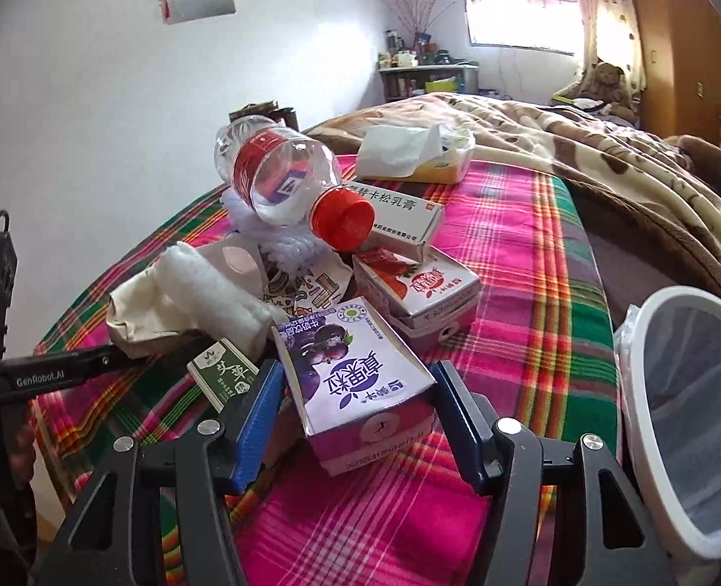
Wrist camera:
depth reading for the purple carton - 10.8 centimetres.
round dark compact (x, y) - Round dark compact not found.
